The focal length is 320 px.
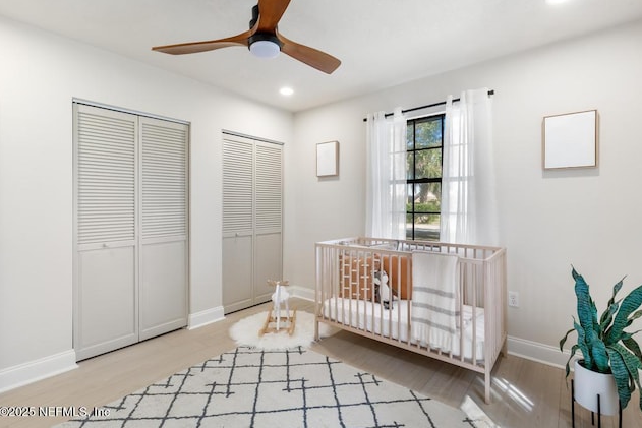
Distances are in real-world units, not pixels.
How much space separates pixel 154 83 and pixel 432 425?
3257 millimetres

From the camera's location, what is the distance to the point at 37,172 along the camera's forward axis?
2.16 m

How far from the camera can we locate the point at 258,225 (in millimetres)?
3757

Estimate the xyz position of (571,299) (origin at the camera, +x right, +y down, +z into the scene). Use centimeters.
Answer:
(181, 62, 228)

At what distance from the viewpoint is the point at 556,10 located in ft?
6.36

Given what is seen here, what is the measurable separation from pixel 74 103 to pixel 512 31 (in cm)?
319

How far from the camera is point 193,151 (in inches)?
121

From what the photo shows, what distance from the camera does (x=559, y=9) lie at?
75.9 inches

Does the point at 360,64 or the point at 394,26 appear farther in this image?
the point at 360,64

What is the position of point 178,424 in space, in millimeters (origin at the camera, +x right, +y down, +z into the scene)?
(-765, 1131, 1702)

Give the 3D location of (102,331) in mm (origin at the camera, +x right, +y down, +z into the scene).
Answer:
(-1746, 942, 2530)

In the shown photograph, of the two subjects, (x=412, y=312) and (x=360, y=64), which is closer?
(x=412, y=312)

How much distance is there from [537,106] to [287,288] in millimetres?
3253

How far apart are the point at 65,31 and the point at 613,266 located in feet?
13.4

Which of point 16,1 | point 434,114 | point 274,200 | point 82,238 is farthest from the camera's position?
point 274,200

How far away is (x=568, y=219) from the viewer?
7.50ft

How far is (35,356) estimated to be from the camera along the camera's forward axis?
216 cm

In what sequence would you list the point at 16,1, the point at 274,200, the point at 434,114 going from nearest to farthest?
the point at 16,1 → the point at 434,114 → the point at 274,200

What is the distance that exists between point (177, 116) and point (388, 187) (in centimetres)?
212

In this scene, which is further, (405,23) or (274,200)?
(274,200)

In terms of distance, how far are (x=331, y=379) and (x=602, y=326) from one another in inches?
62.0

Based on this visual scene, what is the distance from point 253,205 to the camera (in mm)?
3691

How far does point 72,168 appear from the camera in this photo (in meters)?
2.34
